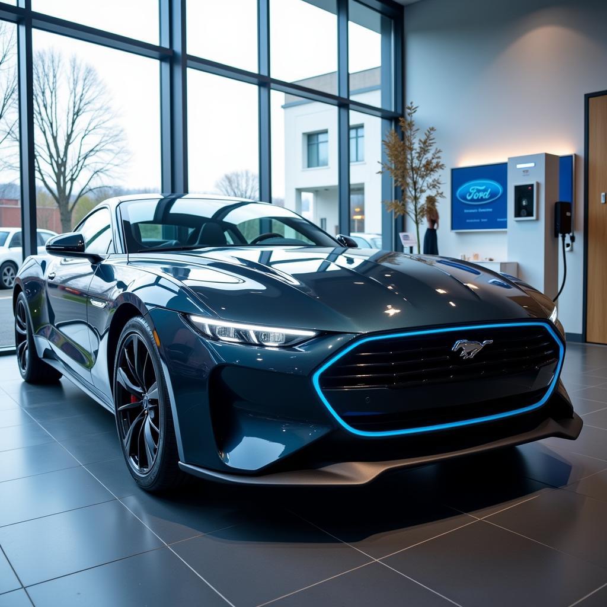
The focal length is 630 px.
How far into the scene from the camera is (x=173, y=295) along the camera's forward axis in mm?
1918

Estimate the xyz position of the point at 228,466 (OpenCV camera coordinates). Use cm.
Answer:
(-20, 44, 170)

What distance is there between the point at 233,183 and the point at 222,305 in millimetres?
5246

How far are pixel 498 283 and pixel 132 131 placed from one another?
4.77 metres

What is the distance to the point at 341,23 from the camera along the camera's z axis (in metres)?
7.98

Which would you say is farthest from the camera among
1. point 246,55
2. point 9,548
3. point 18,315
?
point 246,55

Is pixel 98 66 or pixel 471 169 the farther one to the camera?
pixel 471 169

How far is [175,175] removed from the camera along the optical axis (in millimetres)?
6145

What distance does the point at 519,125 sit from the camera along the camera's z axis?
282 inches

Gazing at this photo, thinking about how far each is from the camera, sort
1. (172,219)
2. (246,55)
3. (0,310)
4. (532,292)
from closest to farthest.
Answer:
(532,292)
(172,219)
(0,310)
(246,55)

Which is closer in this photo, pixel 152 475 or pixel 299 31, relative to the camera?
pixel 152 475

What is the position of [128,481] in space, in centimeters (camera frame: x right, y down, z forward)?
(-63, 64, 224)

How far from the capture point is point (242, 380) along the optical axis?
170 cm

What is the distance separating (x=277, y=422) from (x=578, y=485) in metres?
1.18

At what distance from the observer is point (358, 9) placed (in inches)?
326

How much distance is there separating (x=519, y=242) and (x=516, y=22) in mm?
2747

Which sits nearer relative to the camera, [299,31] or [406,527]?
[406,527]

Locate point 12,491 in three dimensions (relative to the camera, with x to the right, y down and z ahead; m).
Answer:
(-1.01, 0.65, 2.17)

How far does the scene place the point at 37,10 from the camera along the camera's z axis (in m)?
5.26

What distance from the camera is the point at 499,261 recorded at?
659 centimetres

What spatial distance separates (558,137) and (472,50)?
1.71m

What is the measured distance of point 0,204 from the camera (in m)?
5.16

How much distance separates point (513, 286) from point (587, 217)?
190 inches
